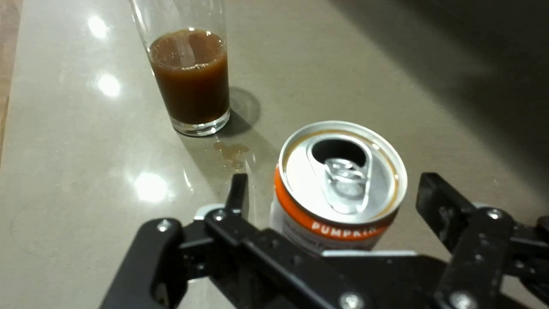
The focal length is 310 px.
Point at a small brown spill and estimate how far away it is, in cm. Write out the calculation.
Location: (231, 150)
Edges: (225, 159), (240, 143)
Span in the image = sqrt((240 - 225)^2 + (159 - 143)^2) = 22 px
True span: about 2.3 cm
Distance = focal length * true span / span in the image = 310 * 2.3 / 22 = 32.4 cm
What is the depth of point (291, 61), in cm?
40.7
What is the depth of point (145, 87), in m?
0.362
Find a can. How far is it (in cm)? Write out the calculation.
Location: (342, 177)
Edges: (275, 170), (398, 207)
Span in the image = sqrt((398 - 275)^2 + (207 - 170)^2) = 128 px
True span: about 5.4 cm
Distance = focal length * true span / span in the image = 310 * 5.4 / 128 = 13.1 cm
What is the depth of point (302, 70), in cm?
39.5
